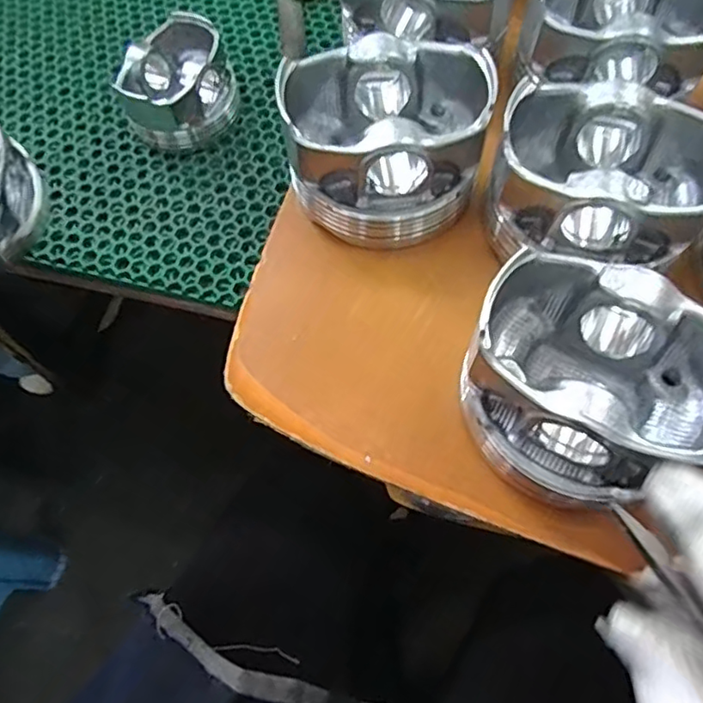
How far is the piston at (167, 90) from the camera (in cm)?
42.4
